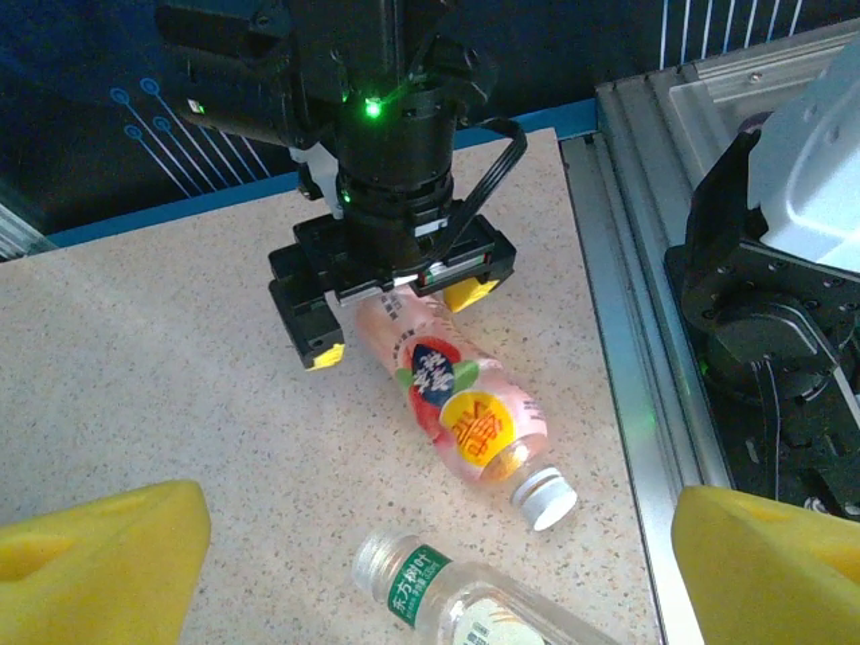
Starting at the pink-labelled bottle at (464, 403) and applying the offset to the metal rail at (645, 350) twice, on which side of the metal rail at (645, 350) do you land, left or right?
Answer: right
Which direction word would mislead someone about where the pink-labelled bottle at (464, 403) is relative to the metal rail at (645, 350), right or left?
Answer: right
